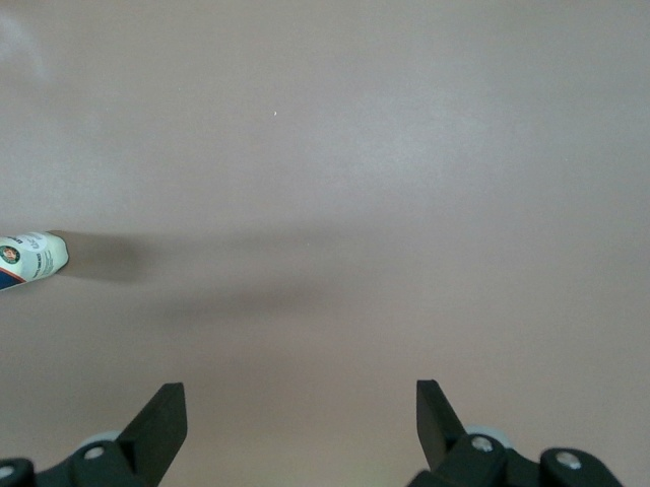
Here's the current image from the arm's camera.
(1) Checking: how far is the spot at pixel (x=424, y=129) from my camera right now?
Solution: roughly 59.9 cm
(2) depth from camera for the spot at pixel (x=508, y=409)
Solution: roughly 66.4 cm
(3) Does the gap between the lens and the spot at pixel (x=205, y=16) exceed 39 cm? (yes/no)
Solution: yes
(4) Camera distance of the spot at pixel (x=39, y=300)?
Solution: roughly 65.7 cm
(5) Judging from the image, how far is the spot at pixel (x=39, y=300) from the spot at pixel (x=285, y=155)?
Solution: roughly 48.4 cm
